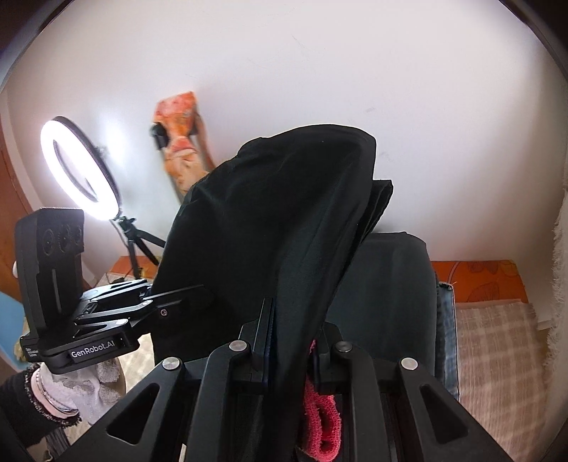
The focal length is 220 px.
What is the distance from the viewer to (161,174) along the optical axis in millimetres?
330

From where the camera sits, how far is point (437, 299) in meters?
0.172

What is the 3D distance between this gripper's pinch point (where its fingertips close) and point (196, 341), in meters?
0.072

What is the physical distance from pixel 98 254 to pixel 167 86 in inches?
43.89

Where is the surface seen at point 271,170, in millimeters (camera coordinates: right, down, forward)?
(-10, -55, 153)

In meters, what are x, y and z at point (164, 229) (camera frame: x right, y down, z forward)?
(-0.281, -0.037, 0.449)

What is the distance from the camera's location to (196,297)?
148 millimetres

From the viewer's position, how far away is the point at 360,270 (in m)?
0.244

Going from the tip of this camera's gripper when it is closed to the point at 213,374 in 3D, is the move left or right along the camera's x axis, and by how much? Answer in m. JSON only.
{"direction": "left", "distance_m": 0.025}

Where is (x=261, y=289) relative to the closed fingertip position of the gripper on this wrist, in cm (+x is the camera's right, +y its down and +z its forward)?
(-1.7, -0.7, 1.4)

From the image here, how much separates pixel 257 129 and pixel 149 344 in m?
0.413

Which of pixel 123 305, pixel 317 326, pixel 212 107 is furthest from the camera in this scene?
pixel 212 107

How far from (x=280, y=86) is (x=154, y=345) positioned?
0.901ft

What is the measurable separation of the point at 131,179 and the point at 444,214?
563 mm

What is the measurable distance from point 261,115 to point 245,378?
0.255 m

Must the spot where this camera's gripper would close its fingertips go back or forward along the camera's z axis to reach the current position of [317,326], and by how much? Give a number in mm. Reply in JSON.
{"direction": "back", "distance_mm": 41}

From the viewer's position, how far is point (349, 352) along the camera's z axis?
0.074 meters

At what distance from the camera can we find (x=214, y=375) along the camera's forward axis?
0.200ft

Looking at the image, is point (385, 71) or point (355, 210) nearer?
point (355, 210)

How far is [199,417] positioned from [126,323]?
0.088m

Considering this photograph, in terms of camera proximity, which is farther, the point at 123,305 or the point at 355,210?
the point at 123,305

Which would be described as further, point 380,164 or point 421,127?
point 380,164

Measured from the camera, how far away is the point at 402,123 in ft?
0.606

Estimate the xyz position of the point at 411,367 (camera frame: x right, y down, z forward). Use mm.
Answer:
(47, 45, 62)

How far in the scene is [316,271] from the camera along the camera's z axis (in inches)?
3.87

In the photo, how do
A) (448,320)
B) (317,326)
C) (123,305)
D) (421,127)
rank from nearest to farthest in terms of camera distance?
(317,326)
(123,305)
(421,127)
(448,320)

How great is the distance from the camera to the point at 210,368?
0.210ft
